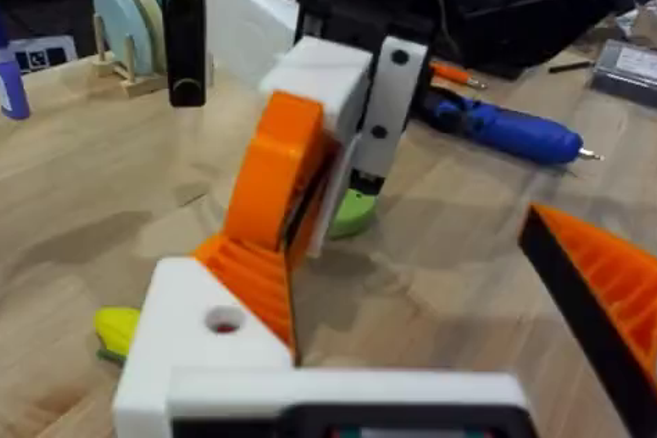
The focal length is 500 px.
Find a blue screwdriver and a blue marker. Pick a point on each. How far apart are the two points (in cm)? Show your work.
Blue screwdriver: at (512, 132), depth ≈ 55.0 cm
Blue marker: at (4, 64), depth ≈ 50.6 cm
Gap in the image plane ≈ 53.2 cm
Depth gap = 55.0 − 50.6 = 4.4 cm
Total distance = √(gap in the image plane² + depth gap²) = √(53.2² + 4.4²) = 53.4 cm
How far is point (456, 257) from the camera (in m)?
0.43
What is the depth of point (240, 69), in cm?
30.3
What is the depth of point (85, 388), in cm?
30.2
